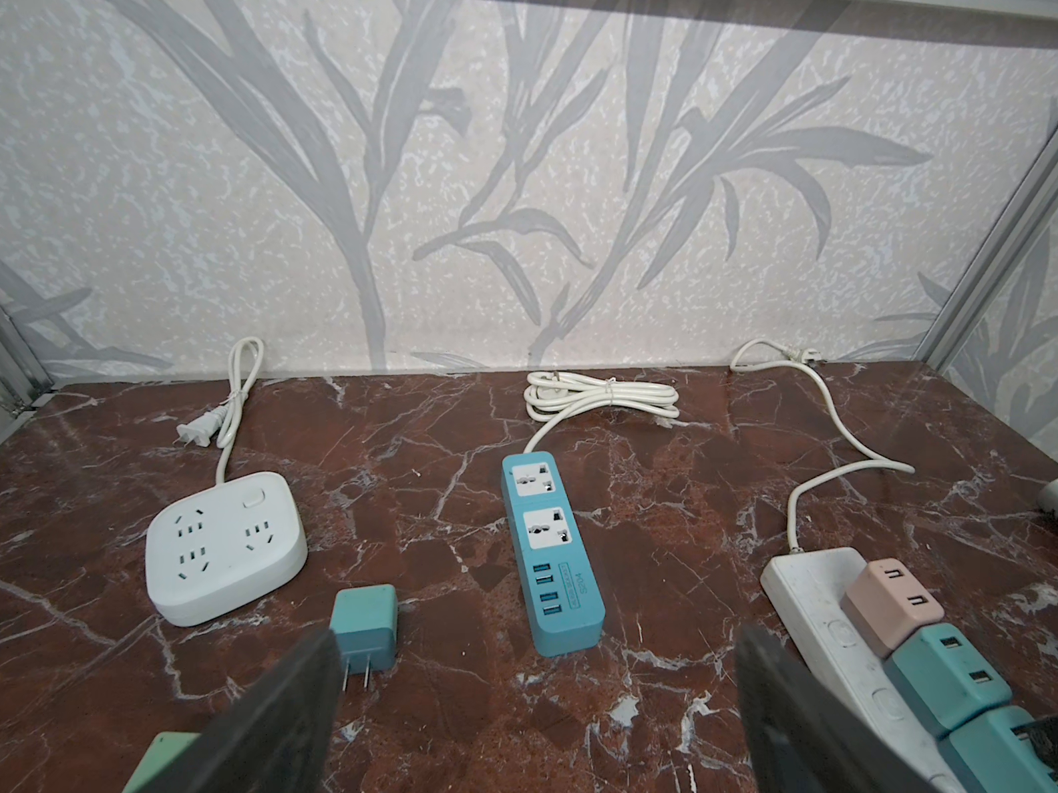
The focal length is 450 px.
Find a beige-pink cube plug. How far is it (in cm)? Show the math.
Position in the image: (889, 605)
Edges: (855, 626), (919, 581)
Apparent span = √((919 − 855)² + (626 − 581)²) = 78 px
Physical span ≈ 4.9 cm
Depth = focal length × physical span / apparent span = 450 × 4.9 / 78 = 28.3 cm
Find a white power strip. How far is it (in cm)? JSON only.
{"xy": [809, 579], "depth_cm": 34.2}
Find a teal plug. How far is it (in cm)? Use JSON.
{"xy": [363, 619], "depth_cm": 30.3}
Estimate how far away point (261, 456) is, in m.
0.443
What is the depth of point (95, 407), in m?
0.481
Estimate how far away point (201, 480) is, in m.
0.416
